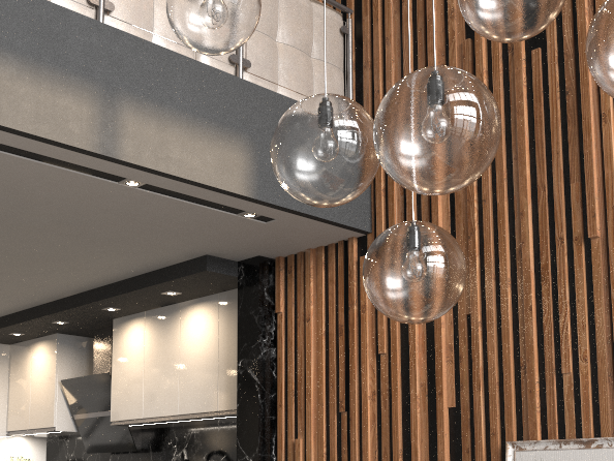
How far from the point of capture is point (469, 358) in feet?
14.8

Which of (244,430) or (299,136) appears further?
(244,430)

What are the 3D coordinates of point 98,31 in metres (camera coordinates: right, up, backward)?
(-0.91, 0.86, -4.05)

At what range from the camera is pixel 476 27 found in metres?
2.11

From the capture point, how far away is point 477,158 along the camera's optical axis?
67.0 inches

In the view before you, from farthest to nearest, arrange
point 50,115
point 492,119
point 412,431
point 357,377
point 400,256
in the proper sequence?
1. point 357,377
2. point 412,431
3. point 50,115
4. point 400,256
5. point 492,119

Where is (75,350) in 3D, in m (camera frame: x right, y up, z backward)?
(-1.99, -1.03, -7.64)

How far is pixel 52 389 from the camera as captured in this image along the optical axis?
7.45 m

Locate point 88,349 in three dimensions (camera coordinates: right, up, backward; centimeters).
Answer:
(-191, -103, -773)

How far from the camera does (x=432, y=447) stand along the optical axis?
4537 mm

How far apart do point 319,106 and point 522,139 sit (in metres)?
2.80

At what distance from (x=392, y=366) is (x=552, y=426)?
976mm

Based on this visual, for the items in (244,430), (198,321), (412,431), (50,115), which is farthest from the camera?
(198,321)

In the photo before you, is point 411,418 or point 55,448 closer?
point 411,418

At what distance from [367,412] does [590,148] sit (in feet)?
5.72

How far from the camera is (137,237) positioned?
514 cm

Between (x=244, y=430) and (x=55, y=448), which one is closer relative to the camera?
(x=244, y=430)

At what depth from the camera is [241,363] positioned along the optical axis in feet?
18.0

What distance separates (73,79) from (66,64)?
0.21ft

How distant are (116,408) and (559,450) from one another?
3.75 m

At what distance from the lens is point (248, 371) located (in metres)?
5.42

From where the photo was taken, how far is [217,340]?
19.7 feet

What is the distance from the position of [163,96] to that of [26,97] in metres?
0.72
